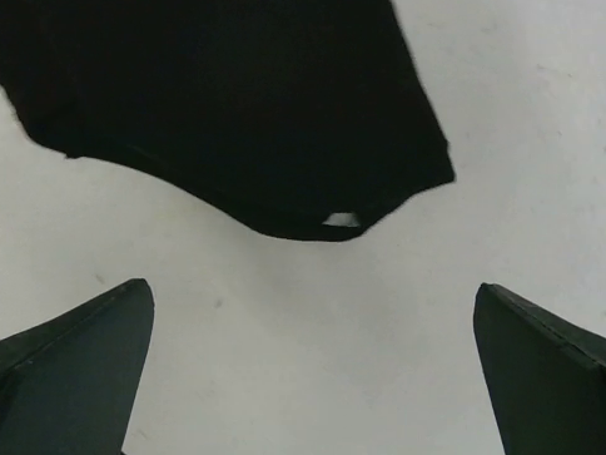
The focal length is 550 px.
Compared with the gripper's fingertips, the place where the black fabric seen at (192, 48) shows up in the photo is higher.
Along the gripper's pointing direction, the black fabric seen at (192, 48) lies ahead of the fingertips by 110 millimeters.
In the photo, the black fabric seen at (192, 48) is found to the left of the gripper.
